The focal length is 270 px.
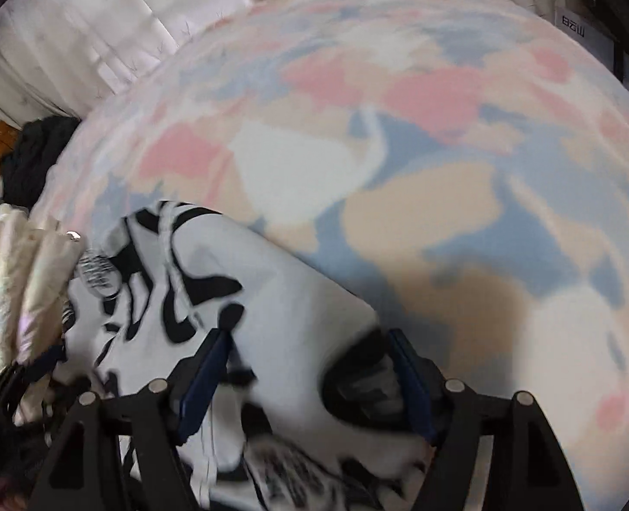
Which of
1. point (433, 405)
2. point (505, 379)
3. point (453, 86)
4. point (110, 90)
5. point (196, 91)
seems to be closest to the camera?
point (433, 405)

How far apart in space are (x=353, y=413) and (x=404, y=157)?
0.434ft

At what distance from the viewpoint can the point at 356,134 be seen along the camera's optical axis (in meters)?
0.16

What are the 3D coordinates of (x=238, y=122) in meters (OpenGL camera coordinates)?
(-0.064, 0.115, -0.204)

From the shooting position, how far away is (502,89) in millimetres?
137

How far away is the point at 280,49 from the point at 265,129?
17.1cm

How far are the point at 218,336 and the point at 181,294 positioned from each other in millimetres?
48

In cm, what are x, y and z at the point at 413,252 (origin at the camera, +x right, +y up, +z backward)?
(4.6, 0.2, -11.9)

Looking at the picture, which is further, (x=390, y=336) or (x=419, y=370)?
(x=390, y=336)

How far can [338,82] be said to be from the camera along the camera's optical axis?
0.611 feet

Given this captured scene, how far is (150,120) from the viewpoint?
0.964 ft

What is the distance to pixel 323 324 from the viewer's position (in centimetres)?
10.1

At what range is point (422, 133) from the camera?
143 mm

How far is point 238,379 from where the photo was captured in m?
0.11

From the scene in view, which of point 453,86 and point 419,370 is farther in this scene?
point 453,86

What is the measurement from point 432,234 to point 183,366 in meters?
0.12

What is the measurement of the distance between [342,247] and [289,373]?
6.5cm

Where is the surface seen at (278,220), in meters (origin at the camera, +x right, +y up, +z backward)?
(-0.020, 0.020, -0.149)

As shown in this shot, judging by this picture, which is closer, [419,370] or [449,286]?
[419,370]

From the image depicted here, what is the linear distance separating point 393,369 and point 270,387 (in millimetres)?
51

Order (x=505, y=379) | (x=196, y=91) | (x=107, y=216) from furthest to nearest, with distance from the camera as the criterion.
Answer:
(x=196, y=91) > (x=107, y=216) > (x=505, y=379)

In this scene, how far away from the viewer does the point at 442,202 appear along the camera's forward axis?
12.3 cm

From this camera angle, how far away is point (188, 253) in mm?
129
